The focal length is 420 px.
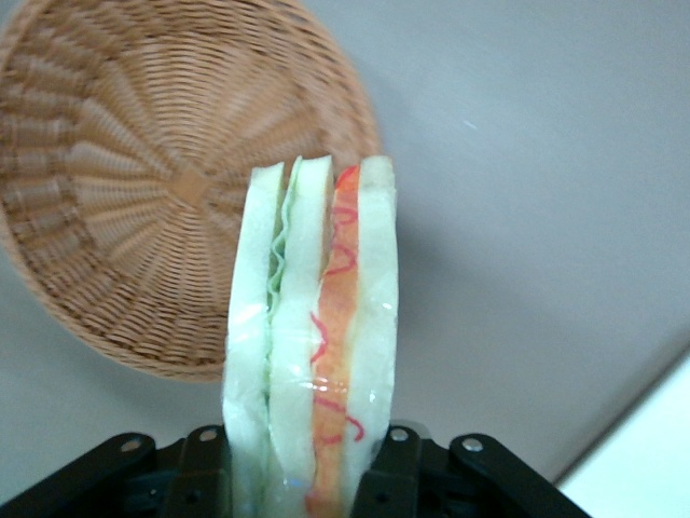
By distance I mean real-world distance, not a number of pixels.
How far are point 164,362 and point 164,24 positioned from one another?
252 mm

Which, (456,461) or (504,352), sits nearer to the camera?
(456,461)

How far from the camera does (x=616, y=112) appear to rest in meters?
0.292

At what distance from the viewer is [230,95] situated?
31.2 cm

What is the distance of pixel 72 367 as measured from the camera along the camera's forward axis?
39.9 cm

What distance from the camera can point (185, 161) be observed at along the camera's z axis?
33.1 cm

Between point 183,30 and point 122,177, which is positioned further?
point 122,177

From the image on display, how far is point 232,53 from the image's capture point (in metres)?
0.303

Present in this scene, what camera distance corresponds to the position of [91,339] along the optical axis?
12.90 inches

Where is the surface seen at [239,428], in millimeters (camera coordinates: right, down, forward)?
(-28, 43, 110)

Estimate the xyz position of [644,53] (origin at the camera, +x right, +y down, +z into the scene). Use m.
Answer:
(0.200, -0.143, 0.282)

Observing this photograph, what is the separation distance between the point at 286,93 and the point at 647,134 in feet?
0.850

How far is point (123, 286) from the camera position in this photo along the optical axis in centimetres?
35.9

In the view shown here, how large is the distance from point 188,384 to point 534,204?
33.8cm

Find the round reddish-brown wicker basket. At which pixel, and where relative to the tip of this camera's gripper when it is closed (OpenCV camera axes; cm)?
(129, 205), offset (-16.8, -10.1, 18.0)

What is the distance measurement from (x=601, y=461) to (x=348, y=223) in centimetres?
36.2

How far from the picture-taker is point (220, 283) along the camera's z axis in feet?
1.148
